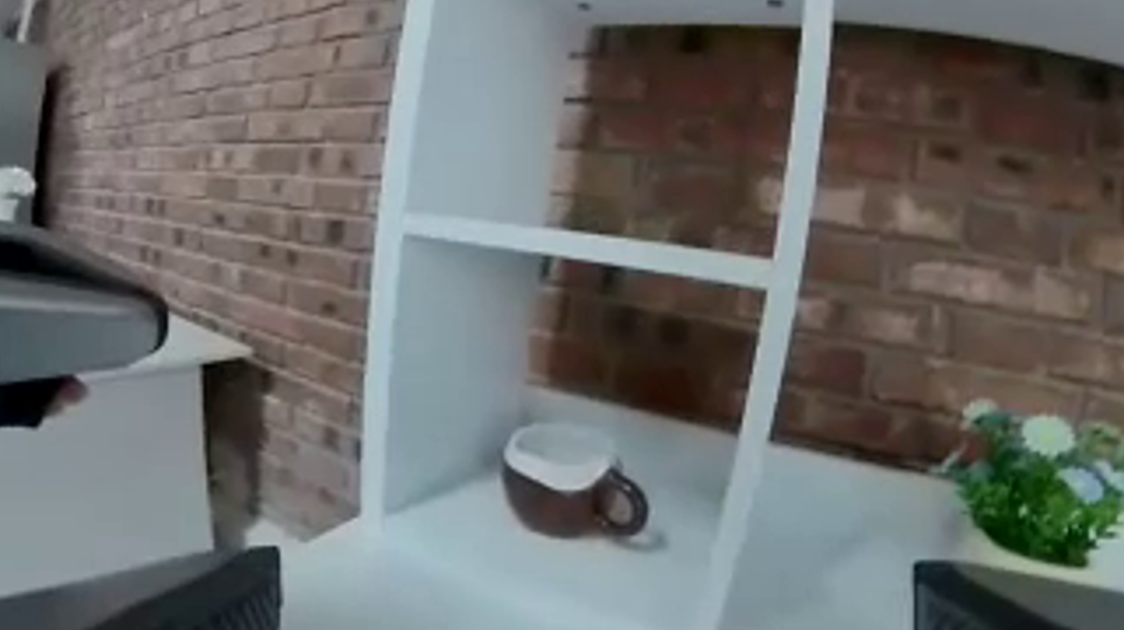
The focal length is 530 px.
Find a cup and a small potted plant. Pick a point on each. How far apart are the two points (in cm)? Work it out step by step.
Cup: pixel (565, 477), depth ≈ 39.1 cm
Small potted plant: pixel (1045, 488), depth ≈ 30.6 cm
Difference across the image ≈ 35.1 cm
Depth difference = 39.1 − 30.6 = 8.5 cm
Total distance = √(difference across the image² + depth difference²) = √(35.1² + 8.5²) = 36.1 cm
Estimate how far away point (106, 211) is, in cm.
117.4
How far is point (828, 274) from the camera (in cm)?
54.4
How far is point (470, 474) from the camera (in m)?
0.492
